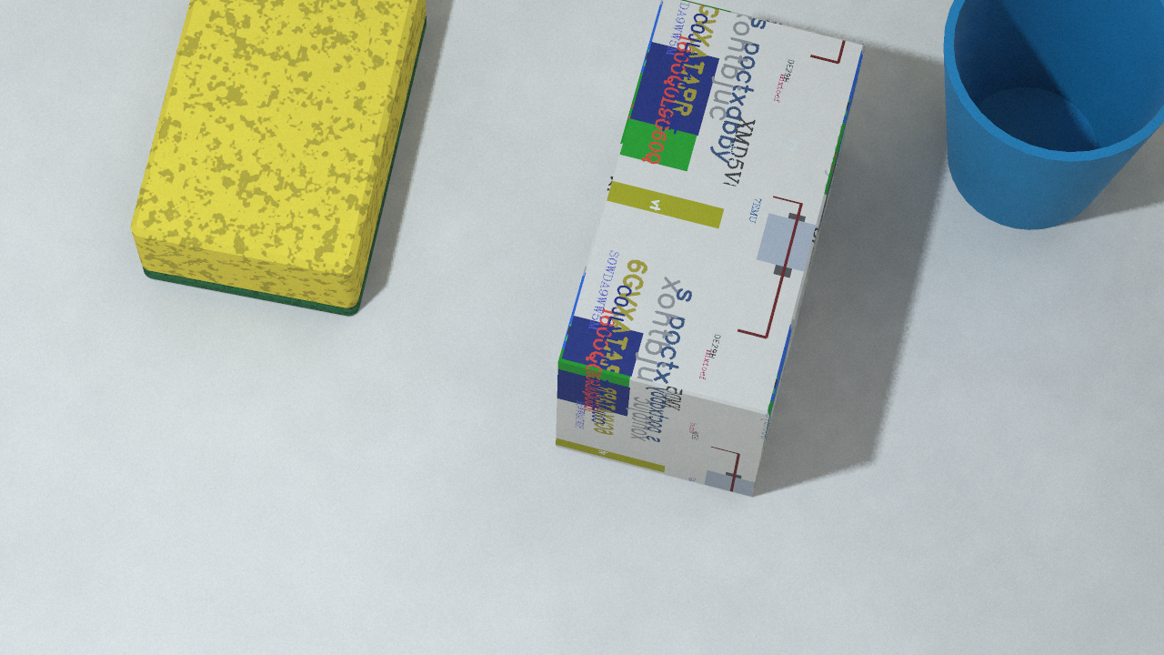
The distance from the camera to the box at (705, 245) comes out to 93.4 centimetres.
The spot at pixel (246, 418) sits 99.6 centimetres from the camera.
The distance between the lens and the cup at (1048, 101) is 103.3 centimetres.
